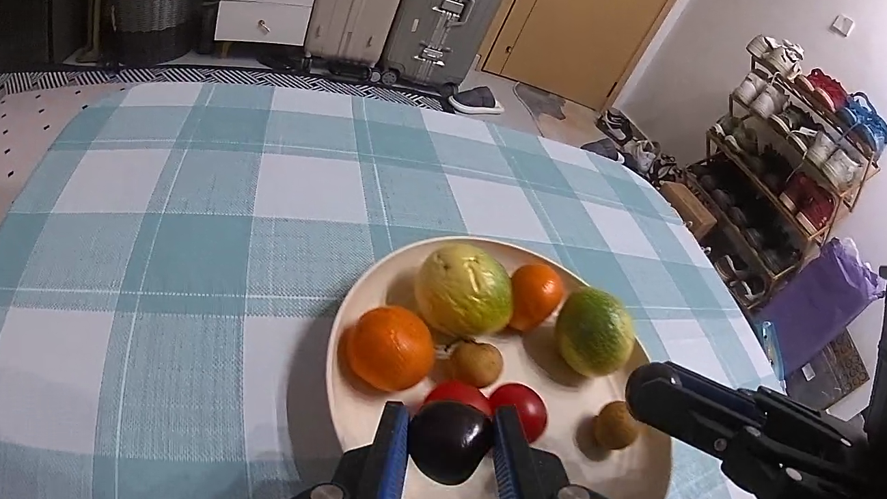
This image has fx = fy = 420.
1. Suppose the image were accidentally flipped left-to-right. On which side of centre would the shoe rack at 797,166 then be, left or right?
left
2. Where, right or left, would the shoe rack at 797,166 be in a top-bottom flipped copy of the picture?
right
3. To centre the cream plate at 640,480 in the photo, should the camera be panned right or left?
right
